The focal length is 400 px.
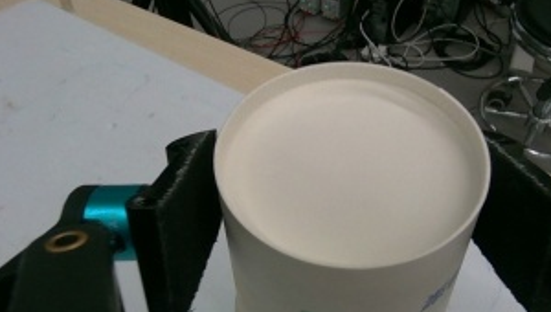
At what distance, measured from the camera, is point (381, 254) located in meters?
0.07

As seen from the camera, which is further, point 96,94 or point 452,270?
point 96,94

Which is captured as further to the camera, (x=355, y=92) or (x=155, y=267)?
(x=355, y=92)

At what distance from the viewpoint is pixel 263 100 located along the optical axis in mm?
101

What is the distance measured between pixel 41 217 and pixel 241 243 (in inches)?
10.53

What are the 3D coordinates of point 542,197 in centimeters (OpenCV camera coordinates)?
(5.2, 0.8, 7.3)

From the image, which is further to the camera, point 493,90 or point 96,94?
point 493,90

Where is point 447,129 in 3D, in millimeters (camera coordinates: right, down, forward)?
(41, -6, 93)

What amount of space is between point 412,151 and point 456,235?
23mm

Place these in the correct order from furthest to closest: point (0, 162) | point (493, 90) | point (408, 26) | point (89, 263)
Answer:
point (408, 26), point (493, 90), point (0, 162), point (89, 263)

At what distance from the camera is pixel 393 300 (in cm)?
7.7

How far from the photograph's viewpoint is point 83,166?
327 millimetres

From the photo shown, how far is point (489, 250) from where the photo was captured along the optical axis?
91 millimetres

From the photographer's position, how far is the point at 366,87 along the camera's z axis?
10.4 centimetres

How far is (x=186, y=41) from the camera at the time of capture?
46.6 cm

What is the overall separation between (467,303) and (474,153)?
0.585 ft

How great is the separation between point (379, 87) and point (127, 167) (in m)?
0.26

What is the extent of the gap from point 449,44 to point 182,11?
3.206 ft

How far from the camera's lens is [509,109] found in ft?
3.94

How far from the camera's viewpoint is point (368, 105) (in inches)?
3.94

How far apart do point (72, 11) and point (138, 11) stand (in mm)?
85

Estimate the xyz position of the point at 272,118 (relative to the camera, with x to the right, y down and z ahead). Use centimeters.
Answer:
(0.0, -0.9, 9.9)

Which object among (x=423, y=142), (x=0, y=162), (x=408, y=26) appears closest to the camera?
(x=423, y=142)
